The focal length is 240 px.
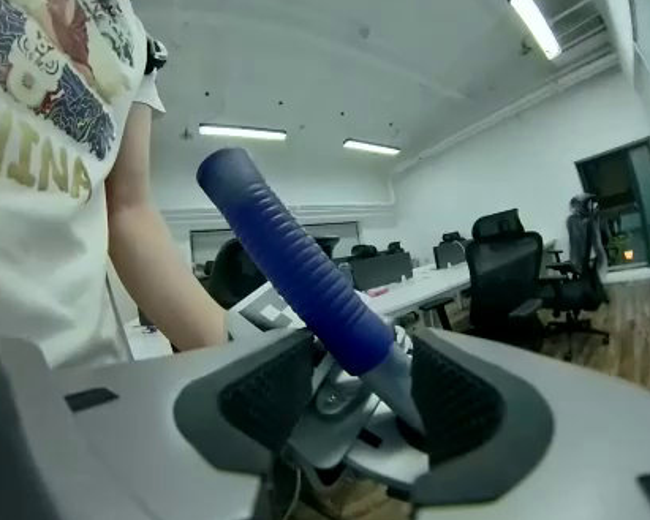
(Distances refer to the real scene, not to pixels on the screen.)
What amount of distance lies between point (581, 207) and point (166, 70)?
5.134 metres

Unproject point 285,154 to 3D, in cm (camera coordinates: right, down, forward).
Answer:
(-81.9, -203.9, 438.3)

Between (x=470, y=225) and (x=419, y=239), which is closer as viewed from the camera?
(x=470, y=225)

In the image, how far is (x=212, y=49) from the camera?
2053 millimetres

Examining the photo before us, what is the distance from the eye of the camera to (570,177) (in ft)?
7.311

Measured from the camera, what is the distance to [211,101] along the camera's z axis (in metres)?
2.954

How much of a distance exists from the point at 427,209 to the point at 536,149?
243.3 cm

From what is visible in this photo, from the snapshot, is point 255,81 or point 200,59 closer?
point 200,59

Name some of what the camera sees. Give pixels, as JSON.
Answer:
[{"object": "ribbed grip", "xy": [301, 267]}]

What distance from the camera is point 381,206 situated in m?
5.240

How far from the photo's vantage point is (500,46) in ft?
6.288

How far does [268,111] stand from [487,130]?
12.428 feet

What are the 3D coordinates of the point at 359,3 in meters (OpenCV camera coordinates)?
(0.264, -2.633, 1.603)

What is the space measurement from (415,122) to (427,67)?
1.452 meters

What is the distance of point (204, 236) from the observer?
4307 mm

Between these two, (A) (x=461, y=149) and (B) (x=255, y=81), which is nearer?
(B) (x=255, y=81)

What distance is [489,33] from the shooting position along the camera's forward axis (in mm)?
1757

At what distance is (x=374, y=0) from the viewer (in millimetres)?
1555
